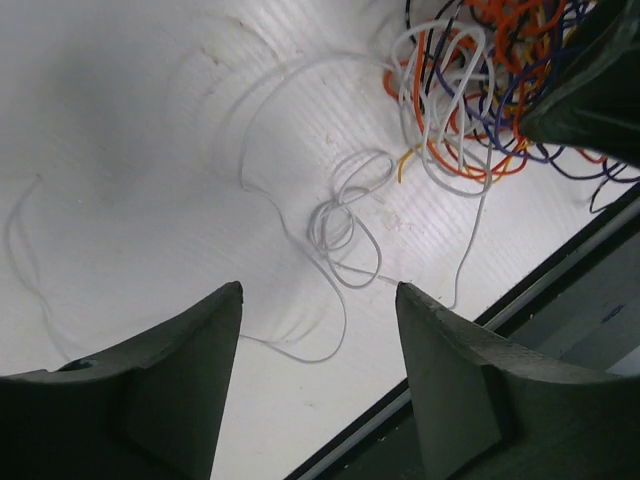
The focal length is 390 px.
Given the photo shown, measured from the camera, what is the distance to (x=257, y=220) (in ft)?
0.64

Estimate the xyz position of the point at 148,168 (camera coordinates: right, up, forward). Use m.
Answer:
(-0.076, 0.034, 0.169)

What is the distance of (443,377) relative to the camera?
0.310ft

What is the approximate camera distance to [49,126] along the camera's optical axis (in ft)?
0.50

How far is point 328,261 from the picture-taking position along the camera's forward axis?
0.718 feet

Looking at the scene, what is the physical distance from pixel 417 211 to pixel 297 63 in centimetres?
10.1

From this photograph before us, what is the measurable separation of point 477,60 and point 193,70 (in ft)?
0.41

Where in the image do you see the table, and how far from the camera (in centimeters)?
[130, 150], 16.4 centimeters

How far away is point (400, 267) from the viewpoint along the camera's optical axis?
23.5cm

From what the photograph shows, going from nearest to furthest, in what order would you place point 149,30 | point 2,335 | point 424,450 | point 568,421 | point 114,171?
point 568,421
point 424,450
point 149,30
point 114,171
point 2,335

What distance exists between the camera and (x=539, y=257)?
0.26 meters

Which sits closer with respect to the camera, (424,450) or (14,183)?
(424,450)

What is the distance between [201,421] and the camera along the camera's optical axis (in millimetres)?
102

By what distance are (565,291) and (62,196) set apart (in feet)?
1.05

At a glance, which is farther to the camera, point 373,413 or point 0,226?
point 373,413

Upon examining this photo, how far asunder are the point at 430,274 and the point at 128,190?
174mm

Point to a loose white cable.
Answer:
(340,215)

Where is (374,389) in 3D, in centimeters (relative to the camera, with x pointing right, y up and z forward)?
(3.8, -10.4, 28.5)

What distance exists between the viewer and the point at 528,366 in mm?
71
